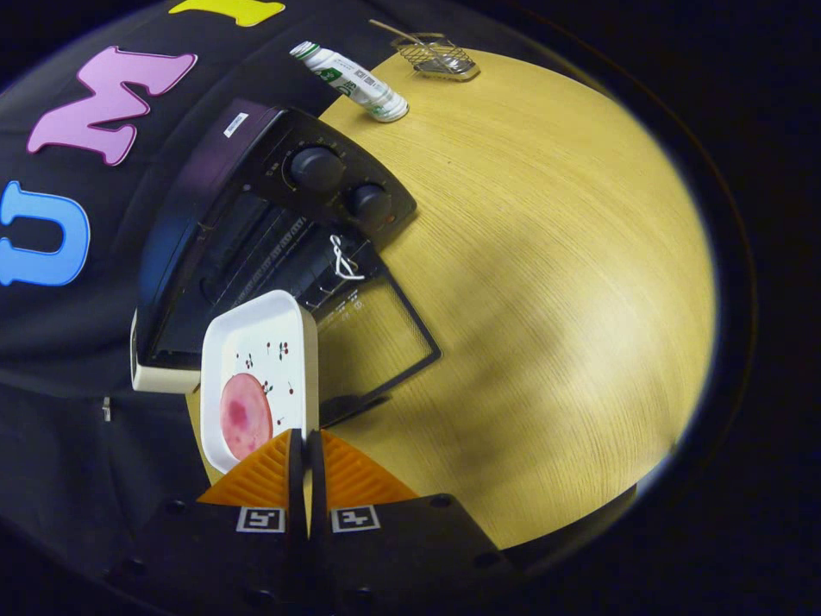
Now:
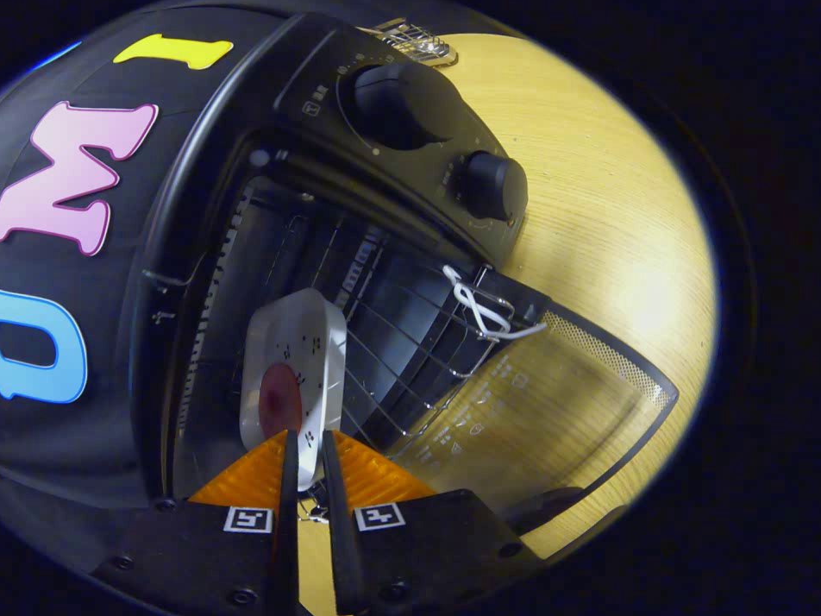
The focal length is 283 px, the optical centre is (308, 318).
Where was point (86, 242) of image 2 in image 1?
[110, 155]
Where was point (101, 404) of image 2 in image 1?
[91, 286]
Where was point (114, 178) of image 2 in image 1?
[145, 108]
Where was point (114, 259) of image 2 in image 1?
[131, 169]
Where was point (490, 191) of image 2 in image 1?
[357, 206]
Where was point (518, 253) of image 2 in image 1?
[402, 236]
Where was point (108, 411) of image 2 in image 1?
[95, 292]
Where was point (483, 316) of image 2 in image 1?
[344, 264]
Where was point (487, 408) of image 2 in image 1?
[348, 319]
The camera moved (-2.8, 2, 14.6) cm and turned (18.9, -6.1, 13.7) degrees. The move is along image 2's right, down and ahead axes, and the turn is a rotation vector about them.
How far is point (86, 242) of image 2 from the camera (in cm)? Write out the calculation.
Match in image 1: (110, 155)
Lens distortion: too large to triangulate
Depth ≈ 40.6 cm
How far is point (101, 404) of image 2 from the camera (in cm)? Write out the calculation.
Match in image 1: (91, 286)
Lens distortion: too large to triangulate
Depth ≈ 52.1 cm
